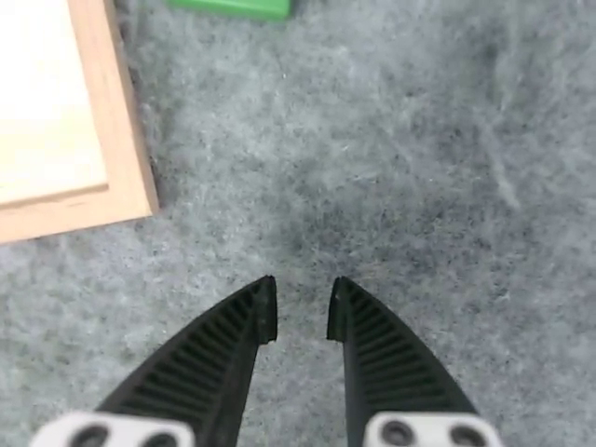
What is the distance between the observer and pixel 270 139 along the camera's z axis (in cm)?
13.6

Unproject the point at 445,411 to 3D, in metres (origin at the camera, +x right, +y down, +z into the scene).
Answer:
(0.028, 0.036, 0.079)

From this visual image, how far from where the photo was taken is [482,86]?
0.135 meters

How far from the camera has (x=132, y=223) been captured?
0.139 m

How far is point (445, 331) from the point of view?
0.472 ft

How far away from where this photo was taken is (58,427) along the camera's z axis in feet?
0.232

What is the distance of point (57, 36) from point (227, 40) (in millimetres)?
52

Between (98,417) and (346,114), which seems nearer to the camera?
(98,417)

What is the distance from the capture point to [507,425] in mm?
149

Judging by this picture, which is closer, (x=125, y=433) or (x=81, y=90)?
(x=125, y=433)

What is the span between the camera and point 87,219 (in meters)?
0.133

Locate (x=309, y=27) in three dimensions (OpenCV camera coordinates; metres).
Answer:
(0.005, -0.060, 0.133)

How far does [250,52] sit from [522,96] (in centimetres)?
8.8

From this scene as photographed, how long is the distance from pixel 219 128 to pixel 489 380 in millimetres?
125

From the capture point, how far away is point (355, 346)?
0.099 m

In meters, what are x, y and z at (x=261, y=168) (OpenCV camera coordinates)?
(-0.011, -0.017, 0.137)

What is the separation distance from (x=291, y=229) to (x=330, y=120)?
0.037 meters

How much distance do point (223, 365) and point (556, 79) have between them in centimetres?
13.3

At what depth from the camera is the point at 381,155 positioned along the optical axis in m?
0.137

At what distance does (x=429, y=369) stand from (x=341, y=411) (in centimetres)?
6.6

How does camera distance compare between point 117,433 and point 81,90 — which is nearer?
point 117,433
